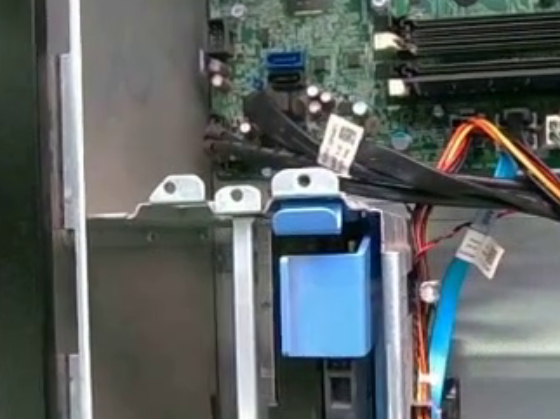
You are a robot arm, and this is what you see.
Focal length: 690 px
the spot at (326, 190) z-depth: 0.17m
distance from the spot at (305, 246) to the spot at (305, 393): 0.04m
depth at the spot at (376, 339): 0.18m
